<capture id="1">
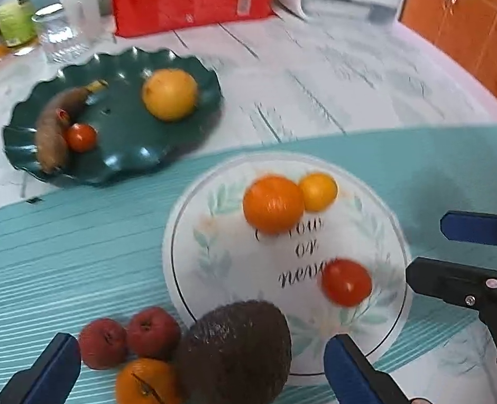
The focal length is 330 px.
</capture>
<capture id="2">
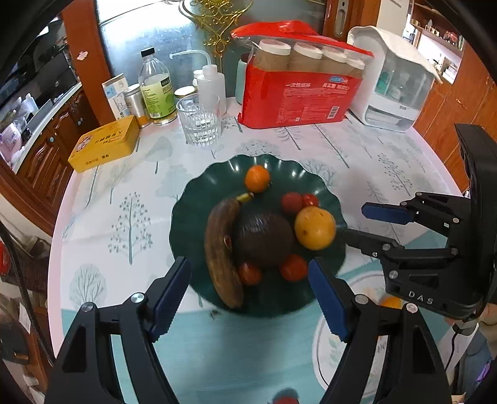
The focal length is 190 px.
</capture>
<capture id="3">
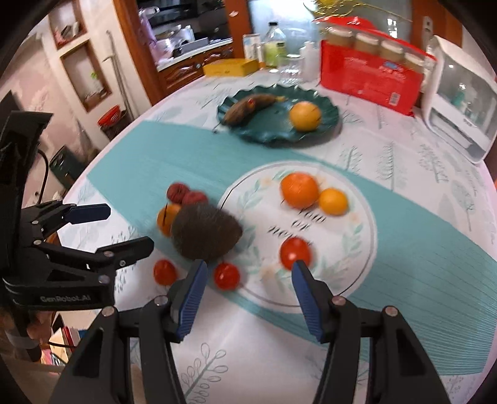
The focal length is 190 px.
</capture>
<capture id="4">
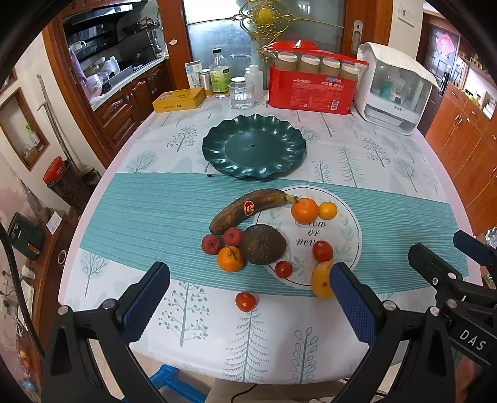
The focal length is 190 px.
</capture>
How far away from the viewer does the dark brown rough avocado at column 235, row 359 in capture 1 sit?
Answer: Roughly 141 mm from the viewpoint.
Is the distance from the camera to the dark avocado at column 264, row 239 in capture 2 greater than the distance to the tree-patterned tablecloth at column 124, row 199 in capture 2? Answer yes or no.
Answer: no
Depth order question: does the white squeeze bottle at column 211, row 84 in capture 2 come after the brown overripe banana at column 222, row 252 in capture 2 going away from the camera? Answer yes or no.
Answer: yes
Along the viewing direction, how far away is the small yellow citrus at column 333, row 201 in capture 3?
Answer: It's 201 mm away.
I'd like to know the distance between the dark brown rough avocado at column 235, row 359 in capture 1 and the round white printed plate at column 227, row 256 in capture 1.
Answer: About 103 mm apart.
